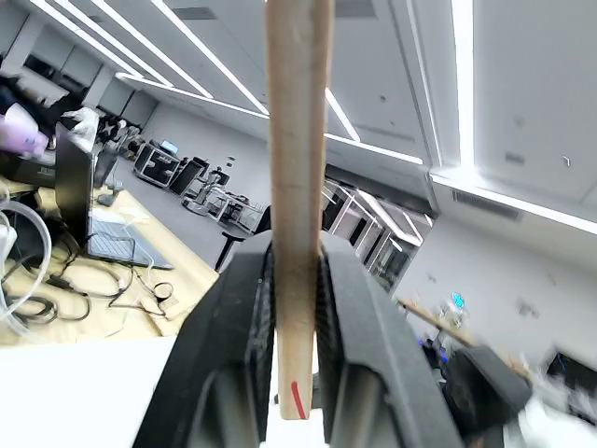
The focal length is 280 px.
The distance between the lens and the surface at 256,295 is 6.6 cm.
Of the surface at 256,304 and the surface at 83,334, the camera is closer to the surface at 256,304.
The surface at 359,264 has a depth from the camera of 7.6 cm.
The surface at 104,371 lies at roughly 38.5 cm from the camera.
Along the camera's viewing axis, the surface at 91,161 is 61.1 cm out.
